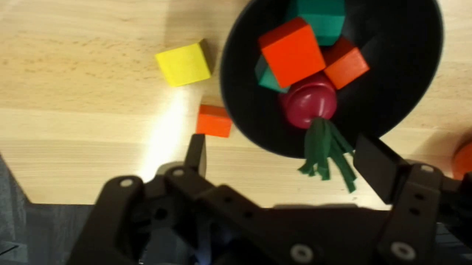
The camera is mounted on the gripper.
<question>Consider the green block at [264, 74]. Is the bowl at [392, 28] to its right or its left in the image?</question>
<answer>right</answer>
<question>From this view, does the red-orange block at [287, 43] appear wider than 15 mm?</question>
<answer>yes</answer>
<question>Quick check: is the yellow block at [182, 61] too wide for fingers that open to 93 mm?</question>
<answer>no</answer>
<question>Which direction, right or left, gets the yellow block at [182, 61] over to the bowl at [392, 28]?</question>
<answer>right</answer>
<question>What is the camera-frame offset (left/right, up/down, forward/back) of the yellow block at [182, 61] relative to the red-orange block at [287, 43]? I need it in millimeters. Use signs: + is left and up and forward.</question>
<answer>[82, -2, 40]</answer>
